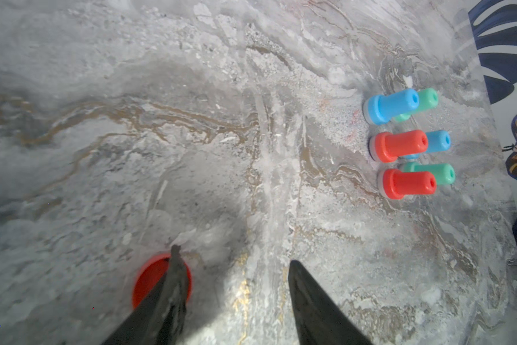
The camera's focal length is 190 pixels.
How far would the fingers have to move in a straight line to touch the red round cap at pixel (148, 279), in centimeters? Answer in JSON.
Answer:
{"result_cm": 4.1}
